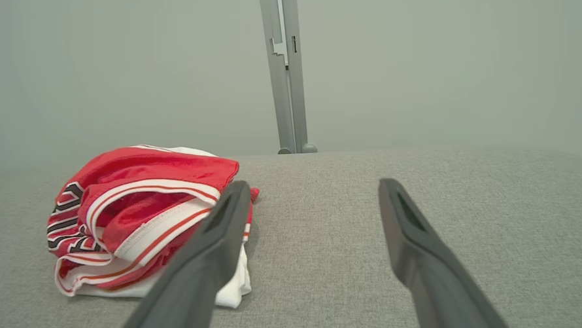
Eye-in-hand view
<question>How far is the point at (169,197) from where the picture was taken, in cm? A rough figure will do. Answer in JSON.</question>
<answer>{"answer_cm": 25}</answer>
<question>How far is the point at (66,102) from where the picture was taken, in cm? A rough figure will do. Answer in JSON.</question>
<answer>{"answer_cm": 74}</answer>
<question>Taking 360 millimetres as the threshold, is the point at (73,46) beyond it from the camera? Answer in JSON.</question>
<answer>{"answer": true}</answer>
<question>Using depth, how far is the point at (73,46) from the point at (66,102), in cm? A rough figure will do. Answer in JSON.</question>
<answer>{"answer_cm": 14}</answer>
